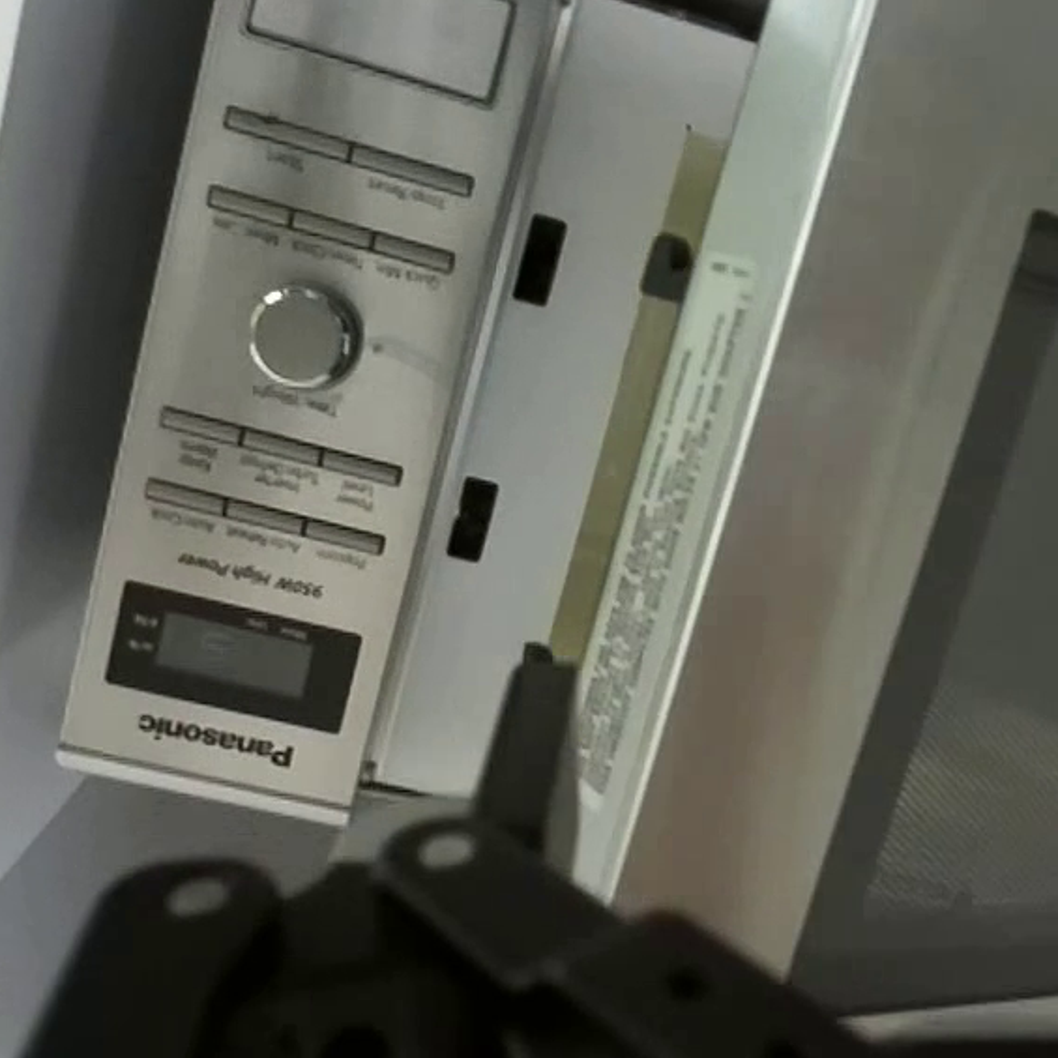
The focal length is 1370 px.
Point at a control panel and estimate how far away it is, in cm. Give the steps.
Pixel: (300, 343)
Endpoints: (151, 312), (467, 381)
Size in the image = sqrt((467 - 151)**2 + (381 - 312)**2) = 323 px
Actual size ~ 8.7 cm
Depth = focal length * actual size / size in the image = 1370 * 8.7 / 323 = 36.9 cm
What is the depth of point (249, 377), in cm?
37.8
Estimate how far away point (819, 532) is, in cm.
20.3
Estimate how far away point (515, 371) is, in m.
0.420
